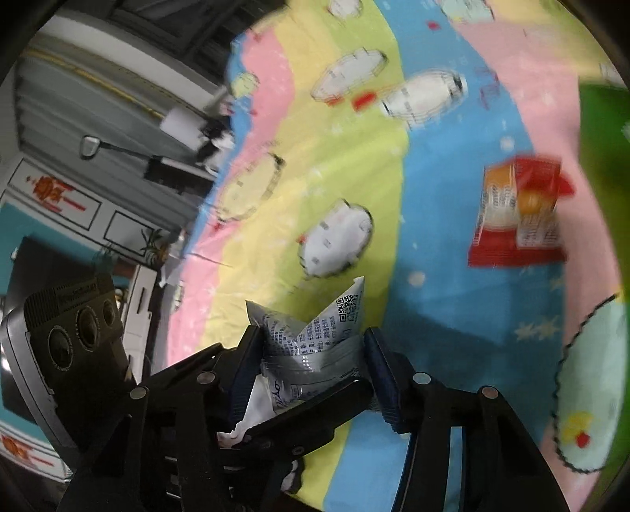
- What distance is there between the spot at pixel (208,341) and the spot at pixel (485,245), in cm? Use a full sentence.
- The vector from the spot at pixel (208,341) to the spot at pixel (485,245) has a length of 30.3 centimeters.
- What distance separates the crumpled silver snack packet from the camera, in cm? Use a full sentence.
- The crumpled silver snack packet appears at a camera distance of 10.0 centimeters.
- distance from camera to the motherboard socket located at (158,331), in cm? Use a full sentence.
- I can't spot any motherboard socket.
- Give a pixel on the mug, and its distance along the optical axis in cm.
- I don't see the mug anywhere in the frame.
